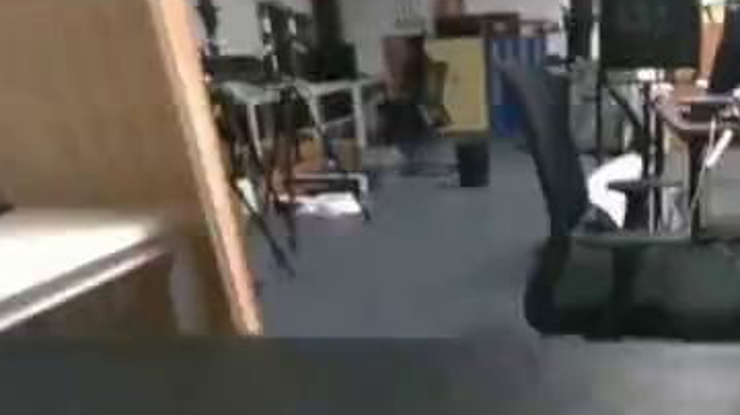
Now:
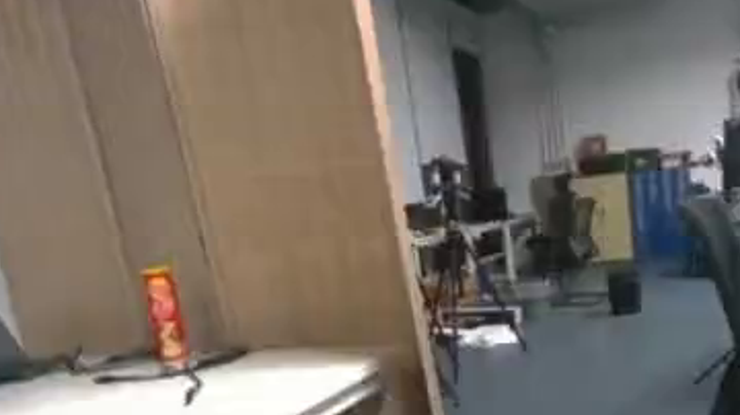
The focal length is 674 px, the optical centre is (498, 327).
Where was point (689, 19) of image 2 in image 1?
out of view
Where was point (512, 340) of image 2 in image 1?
[356, 209]
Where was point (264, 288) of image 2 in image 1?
[28, 137]
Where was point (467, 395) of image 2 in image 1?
[303, 266]
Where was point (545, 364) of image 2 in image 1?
[388, 235]
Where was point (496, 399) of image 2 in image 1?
[333, 270]
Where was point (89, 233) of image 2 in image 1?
out of view
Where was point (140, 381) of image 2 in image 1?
out of view
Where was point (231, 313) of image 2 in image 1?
out of view
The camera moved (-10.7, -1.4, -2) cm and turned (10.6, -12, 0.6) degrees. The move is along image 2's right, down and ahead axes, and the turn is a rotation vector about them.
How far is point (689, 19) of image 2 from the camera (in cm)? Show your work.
Same point in image 1: out of view, so can't triangulate
Depth ≈ 741.8 cm
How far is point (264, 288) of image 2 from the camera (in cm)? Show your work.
Same point in image 1: (28, 137)
Lens distortion: too large to triangulate
Depth ≈ 170.6 cm
